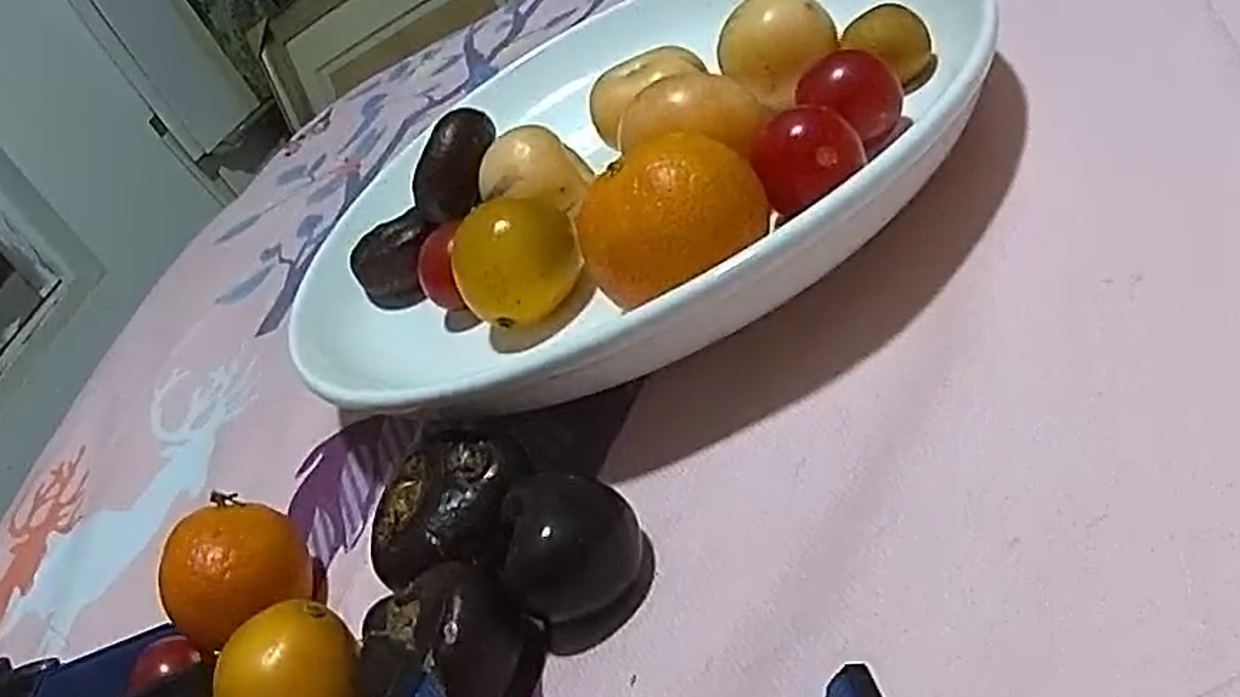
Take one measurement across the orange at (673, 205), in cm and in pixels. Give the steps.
True size ≈ 4.4 cm
Opposite edges: (584, 259), (746, 163)
Apparent size = √((746 - 584)² + (259 - 163)²) = 188 px
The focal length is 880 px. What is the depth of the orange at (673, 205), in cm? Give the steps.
Depth = focal length · true size / apparent size = 880 · 4.4 / 188 = 20.6 cm
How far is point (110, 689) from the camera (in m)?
0.220
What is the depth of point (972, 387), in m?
0.172
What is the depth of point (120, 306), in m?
1.325
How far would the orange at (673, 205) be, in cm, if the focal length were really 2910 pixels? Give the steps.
Depth = focal length · true size / apparent size = 2910 · 4.4 / 188 = 68.1 cm
